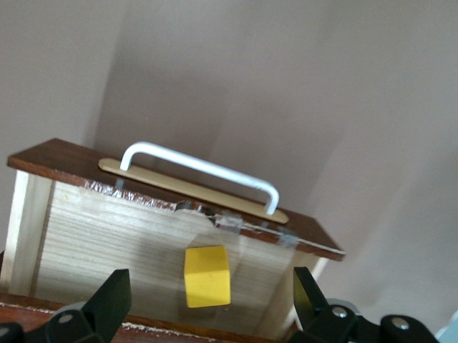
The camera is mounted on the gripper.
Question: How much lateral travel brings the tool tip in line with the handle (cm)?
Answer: left: 6.8 cm

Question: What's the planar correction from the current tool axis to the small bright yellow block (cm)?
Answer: left: 1.3 cm and down: 6.5 cm

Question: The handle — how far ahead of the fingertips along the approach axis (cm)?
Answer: ~10.9 cm

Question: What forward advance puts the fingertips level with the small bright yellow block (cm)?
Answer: ~12.6 cm

